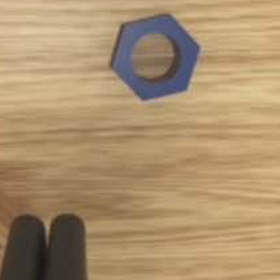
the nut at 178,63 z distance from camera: 0.25 m
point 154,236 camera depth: 0.29 m
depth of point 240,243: 0.30 m
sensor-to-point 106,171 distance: 0.28 m
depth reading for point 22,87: 0.26 m
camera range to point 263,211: 0.30 m
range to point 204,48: 0.27 m
